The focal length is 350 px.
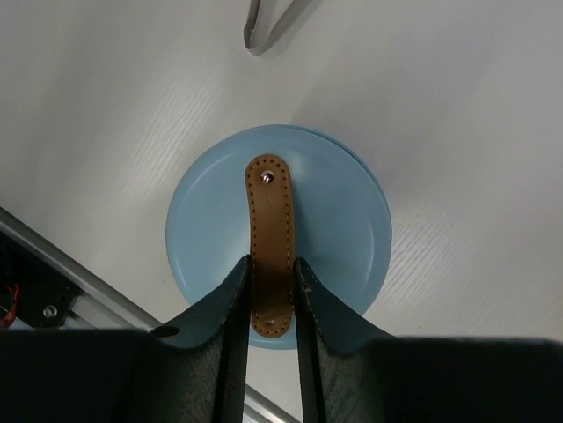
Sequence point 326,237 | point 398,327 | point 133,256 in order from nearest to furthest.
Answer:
point 326,237, point 398,327, point 133,256

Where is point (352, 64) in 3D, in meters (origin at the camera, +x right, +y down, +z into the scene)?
(0.062, -0.130, 0.299)

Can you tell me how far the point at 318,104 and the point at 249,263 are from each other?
8.38 inches

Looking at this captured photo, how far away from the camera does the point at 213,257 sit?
16.1 cm

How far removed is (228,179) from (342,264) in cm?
6.4

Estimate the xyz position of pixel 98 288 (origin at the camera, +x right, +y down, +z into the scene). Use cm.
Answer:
(-19.9, 8.1, 37.3)

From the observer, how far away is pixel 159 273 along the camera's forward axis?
35.8 centimetres

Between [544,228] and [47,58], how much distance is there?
0.494m

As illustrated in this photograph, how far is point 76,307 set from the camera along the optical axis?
381mm

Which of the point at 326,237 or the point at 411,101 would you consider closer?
the point at 326,237

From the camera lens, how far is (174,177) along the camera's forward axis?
33.9 cm

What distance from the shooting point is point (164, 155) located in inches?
13.25

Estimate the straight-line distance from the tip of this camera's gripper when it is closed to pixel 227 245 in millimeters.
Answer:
24

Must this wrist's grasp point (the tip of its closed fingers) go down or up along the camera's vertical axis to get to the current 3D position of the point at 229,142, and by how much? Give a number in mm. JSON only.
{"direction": "up", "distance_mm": 52}

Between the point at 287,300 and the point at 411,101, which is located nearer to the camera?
the point at 287,300

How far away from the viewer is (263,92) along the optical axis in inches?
12.34

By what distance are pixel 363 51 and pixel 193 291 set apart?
0.247m

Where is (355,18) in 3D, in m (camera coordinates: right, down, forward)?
(0.064, -0.167, 0.293)

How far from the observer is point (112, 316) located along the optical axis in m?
0.375

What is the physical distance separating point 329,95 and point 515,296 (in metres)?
0.249

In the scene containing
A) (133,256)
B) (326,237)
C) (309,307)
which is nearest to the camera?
(309,307)

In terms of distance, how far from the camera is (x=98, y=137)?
343mm

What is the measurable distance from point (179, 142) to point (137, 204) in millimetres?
78

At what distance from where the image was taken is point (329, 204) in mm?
150

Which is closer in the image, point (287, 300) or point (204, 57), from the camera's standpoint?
point (287, 300)

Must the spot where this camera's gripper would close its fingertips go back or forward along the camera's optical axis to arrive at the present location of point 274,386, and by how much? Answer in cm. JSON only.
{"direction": "back", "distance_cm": 9.5}

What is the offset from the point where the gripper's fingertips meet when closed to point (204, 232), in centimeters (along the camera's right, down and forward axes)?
(-3.2, -1.2, 1.1)
